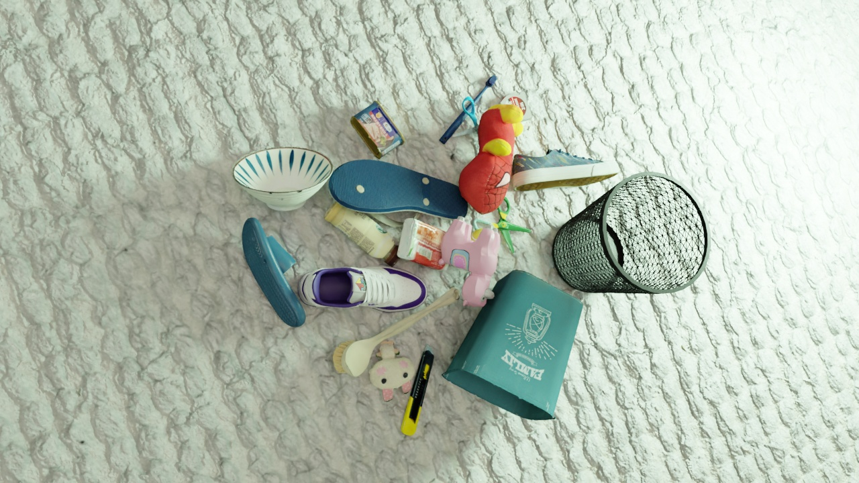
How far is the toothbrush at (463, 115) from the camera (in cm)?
127.2
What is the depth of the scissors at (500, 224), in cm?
126.2
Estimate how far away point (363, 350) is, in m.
1.12
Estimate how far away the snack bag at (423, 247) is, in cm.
118.0
